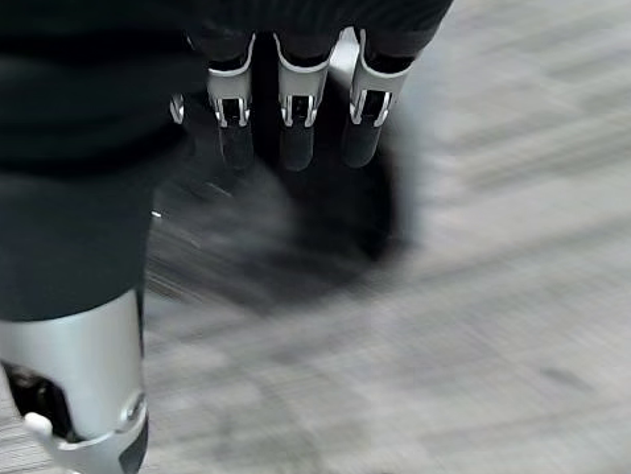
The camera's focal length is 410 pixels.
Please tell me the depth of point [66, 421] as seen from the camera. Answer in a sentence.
I'd say 5.7 cm.

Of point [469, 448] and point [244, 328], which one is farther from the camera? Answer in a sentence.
Point [244, 328] is further.

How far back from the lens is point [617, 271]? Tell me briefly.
62.5 cm, roughly.

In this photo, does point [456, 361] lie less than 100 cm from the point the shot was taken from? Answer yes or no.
yes

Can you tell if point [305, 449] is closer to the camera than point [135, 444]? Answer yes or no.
no

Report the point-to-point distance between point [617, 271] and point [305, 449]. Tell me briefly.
About 49.6 cm, straight-line.

